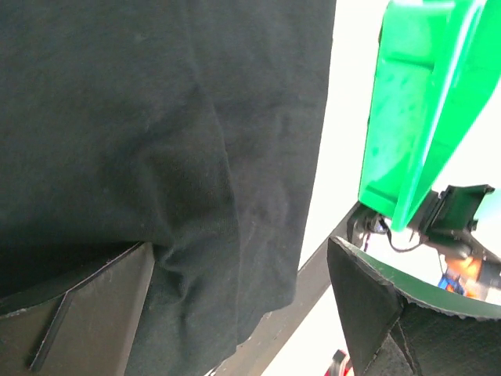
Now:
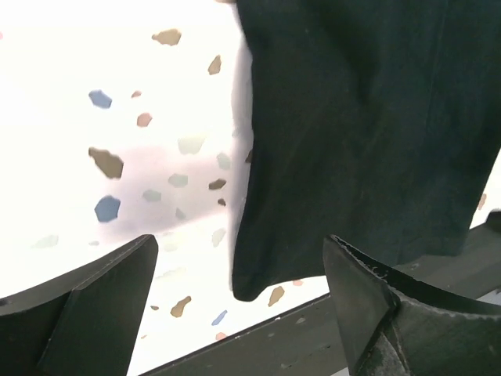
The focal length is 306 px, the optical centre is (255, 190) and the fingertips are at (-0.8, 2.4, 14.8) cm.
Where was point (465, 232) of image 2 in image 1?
[293, 284]
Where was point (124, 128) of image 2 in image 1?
out of view
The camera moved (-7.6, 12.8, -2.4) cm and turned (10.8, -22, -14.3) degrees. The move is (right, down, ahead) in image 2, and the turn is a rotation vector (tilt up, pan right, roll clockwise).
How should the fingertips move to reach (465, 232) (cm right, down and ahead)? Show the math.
Match in image 1: (293, 284)
Lens distortion: small
Corrected for the turn = (293, 284) rotated by (-10.8, 22, 14.3) degrees = (394, 393)
Parallax in y = 393 - 232 = 161 px
Pixels from centre = 393 - 190 = 203 px
Depth = (focal length * move down - pixels from centre * move ahead) / parallax = (306 * 12.8 - 203 * (-2.4)) / 161 = (3916.8 - (-487.2)) / 161 = 4404 / 161 = 27.4 cm
Right of the camera ≈ 19.0 cm
Down from the camera ≈ 3.8 cm
From the fingertips = (right, down, depth) - fingertips = (19.0, 3.8, 27.4) - (-0.8, 2.4, 14.8) = (19.8, 1.4, 12.6) cm
Between the fingers? no
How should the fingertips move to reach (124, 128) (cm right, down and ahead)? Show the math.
Match in image 1: out of view, so can't triangulate
Estimated depth ≈ 14.8 cm
Right of the camera = (x - centre x) * depth / focal length = (124 - 255) * 14.8 / 306 = -6.3 cm
Down from the camera = (y - centre y) * depth / focal length = (128 - 190) * 14.8 / 306 = -3.0 cm
From the fingertips = (right, down, depth) - fingertips = (-6.3, -3.0, 14.8) - (-0.8, 2.4, 14.8) = (-5.5, -5.4, 0.0) cm
Between the fingers? no
